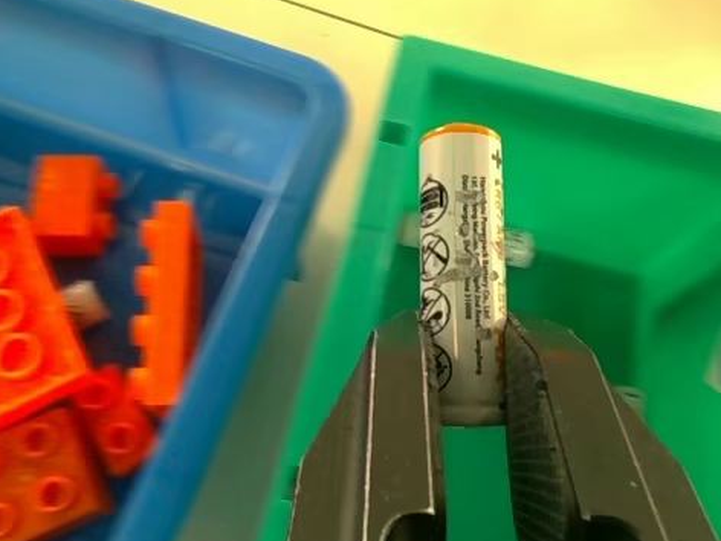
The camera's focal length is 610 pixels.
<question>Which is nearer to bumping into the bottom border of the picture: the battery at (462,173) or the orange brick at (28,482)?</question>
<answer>the orange brick</answer>
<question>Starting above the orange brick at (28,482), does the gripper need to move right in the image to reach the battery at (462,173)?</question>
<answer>yes</answer>
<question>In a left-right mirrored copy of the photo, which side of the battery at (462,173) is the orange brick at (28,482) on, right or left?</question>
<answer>right</answer>
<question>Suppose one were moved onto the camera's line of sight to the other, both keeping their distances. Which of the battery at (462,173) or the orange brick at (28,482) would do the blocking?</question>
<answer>the battery</answer>
